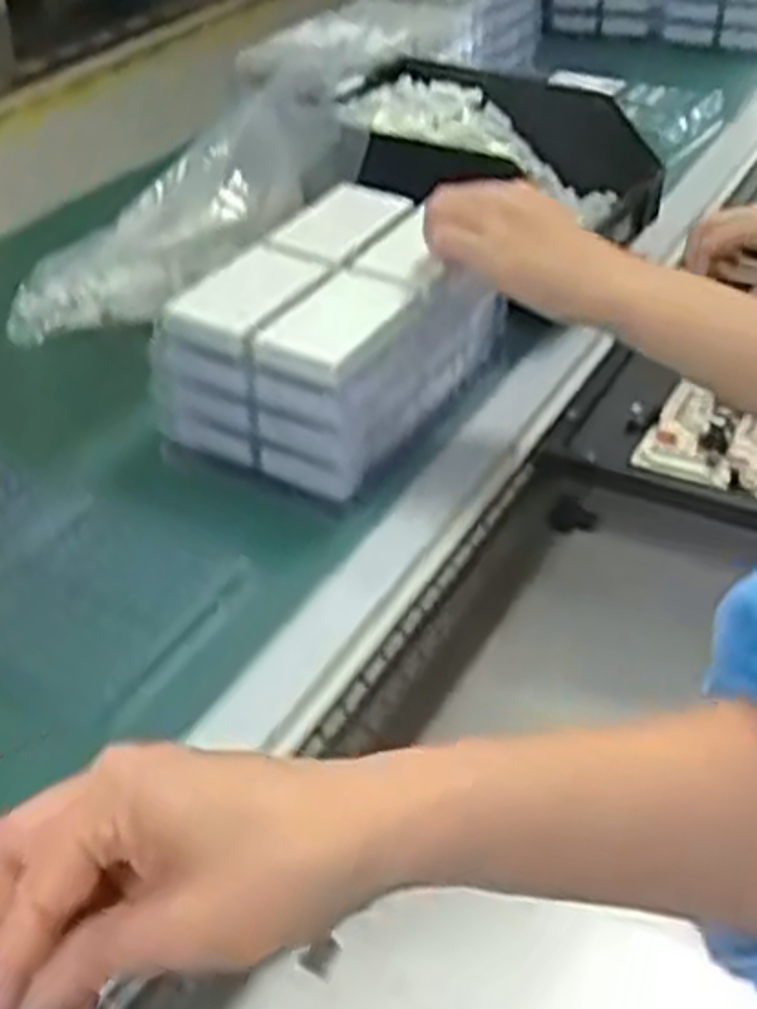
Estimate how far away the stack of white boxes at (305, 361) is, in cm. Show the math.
Endpoints: (421, 206), (184, 446)
Real span ~ 20.3 cm
Span in the image = sqrt((421 - 184)**2 + (446 - 206)**2) = 337 px
Focal length ~ 1170 px
Depth = focal length * real span / span in the image = 1170 * 20.3 / 337 = 70.5 cm
